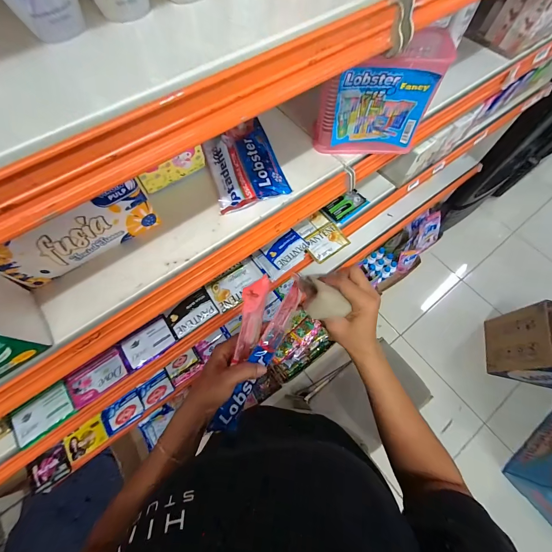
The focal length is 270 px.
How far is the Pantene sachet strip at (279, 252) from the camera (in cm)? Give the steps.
Edges: (261, 270), (304, 239)
Actual size ≈ 11.2 cm
Apparent size = sqrt((304 - 261)^2 + (270 - 239)^2) = 53 px
Distance from the camera = focal length * actual size / apparent size = 270 * 11.2 / 53 = 57.1 cm
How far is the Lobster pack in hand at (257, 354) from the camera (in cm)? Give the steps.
Edges: (300, 288), (217, 430)
Actual size ≈ 20.7 cm
Apparent size = sqrt((300 - 217)^2 + (430 - 288)^2) = 164 px
Distance from the camera = focal length * actual size / apparent size = 270 * 20.7 / 164 = 34.1 cm
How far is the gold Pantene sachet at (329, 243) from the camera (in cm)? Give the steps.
Edges: (308, 253), (340, 231)
Actual size ≈ 8.7 cm
Apparent size = sqrt((340 - 308)^2 + (253 - 231)^2) = 39 px
Distance from the camera = focal length * actual size / apparent size = 270 * 8.7 / 39 = 60.2 cm
